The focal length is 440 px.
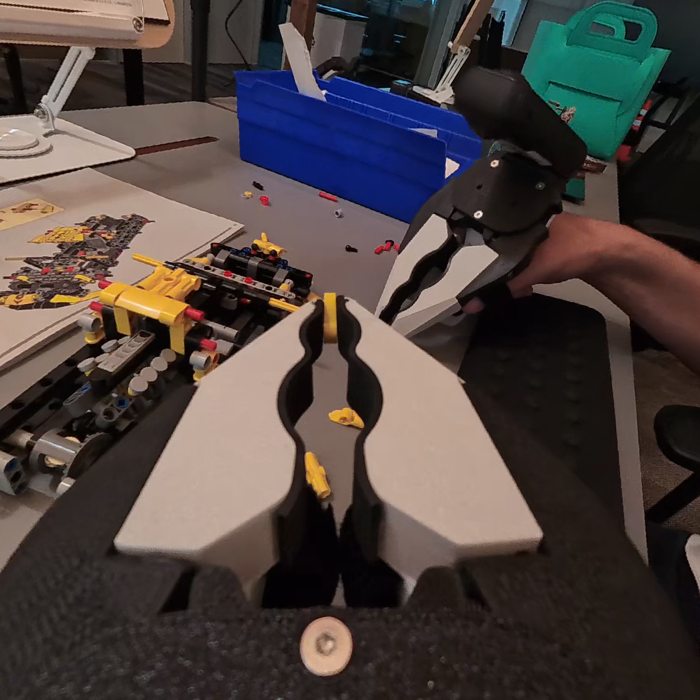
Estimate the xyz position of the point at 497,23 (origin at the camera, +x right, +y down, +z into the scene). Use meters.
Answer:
(1.250, -2.795, 3.708)

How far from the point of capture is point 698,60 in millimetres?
4573

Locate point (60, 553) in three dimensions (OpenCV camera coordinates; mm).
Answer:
(-42, 29, 62)

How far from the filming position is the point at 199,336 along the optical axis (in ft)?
0.72

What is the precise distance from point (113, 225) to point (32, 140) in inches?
7.85

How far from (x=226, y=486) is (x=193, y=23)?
0.90m

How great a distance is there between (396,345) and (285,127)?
50.8cm

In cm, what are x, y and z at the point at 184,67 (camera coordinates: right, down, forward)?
(-168.8, -289.9, 435.3)

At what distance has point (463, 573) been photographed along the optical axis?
0.06 m

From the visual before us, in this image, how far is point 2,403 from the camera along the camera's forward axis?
0.722 feet

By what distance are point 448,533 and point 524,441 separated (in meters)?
0.03

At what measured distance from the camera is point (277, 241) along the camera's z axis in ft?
1.39

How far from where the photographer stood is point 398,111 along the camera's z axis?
65.2 centimetres

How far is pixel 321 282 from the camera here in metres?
0.38

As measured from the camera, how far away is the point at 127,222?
1.263 feet

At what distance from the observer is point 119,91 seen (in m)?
3.03
